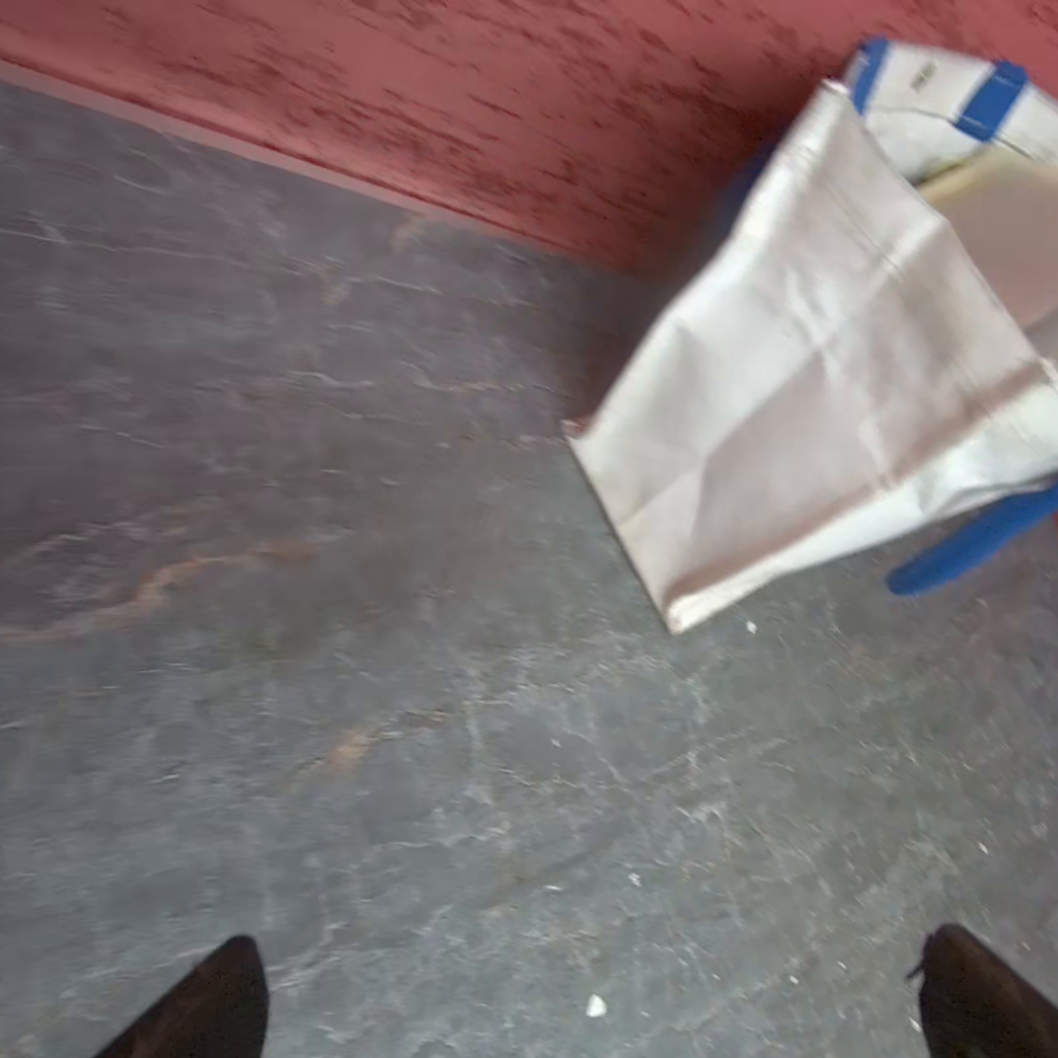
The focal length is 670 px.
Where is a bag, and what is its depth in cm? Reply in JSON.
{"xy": [935, 310], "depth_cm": 27.1}
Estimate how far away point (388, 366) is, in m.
0.405
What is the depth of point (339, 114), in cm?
43.2
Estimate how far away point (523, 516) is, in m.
0.409
